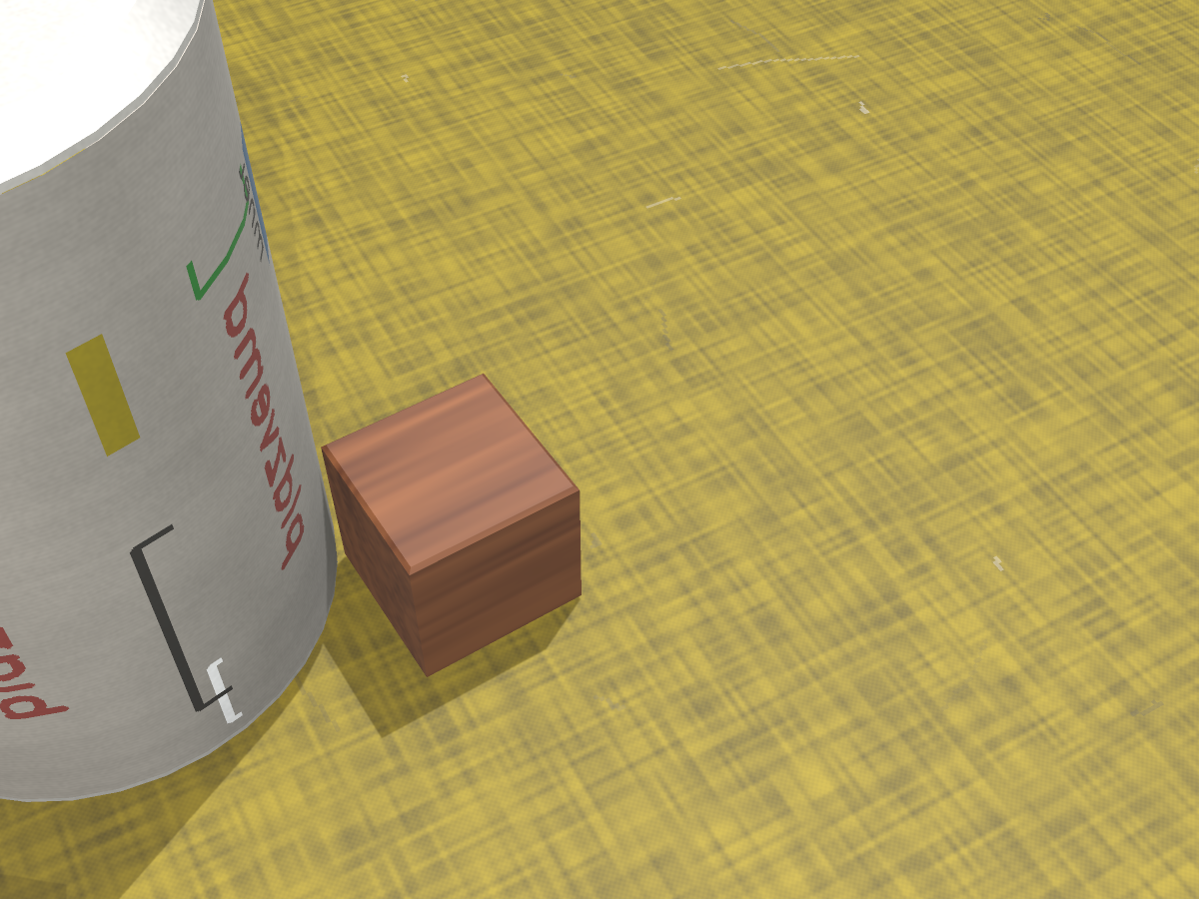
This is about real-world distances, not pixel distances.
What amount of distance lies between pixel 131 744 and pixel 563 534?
2.63 inches

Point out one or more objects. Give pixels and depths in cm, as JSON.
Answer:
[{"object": "cube", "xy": [457, 521], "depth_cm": 20.4}]

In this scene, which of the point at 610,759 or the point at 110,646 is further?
the point at 610,759

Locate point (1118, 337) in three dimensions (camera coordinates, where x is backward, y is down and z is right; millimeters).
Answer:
(-267, -21, 96)

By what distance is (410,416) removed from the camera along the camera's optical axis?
21.7cm

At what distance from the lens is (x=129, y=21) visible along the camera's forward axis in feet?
0.461

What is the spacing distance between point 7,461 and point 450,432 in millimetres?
75

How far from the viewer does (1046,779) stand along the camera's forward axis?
208 millimetres

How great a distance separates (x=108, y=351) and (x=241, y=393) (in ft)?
0.084

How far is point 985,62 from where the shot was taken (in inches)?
12.75

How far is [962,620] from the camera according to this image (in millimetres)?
226

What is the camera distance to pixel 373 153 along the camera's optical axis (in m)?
0.303

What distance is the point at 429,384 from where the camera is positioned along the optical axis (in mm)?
259

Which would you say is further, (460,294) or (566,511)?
(460,294)

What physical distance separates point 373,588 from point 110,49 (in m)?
0.107

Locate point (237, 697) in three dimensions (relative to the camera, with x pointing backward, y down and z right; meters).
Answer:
(-0.203, 0.035, -0.051)

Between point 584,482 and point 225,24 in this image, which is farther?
point 225,24

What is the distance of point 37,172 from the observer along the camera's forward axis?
0.433 feet
